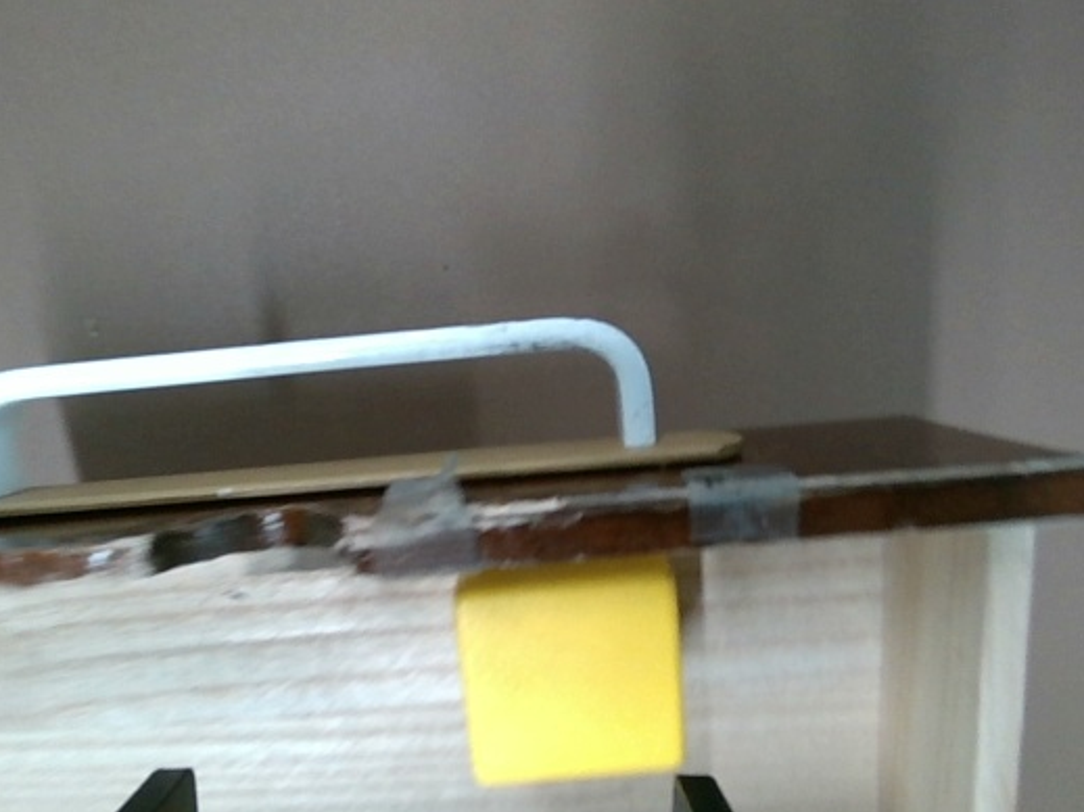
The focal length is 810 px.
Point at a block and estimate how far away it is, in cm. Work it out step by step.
Pixel: (571, 675)
Edges: (461, 680), (682, 662)
Size in the image = √((682 − 461)² + (680 − 662)²) = 222 px
True size ≈ 5.0 cm
Distance from the camera = focal length × true size / size in the image = 810 × 5.0 / 222 = 18.2 cm
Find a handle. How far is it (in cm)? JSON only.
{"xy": [303, 357], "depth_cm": 18.0}
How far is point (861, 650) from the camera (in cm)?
23.7
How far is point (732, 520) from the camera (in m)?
0.15
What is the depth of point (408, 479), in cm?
17.4
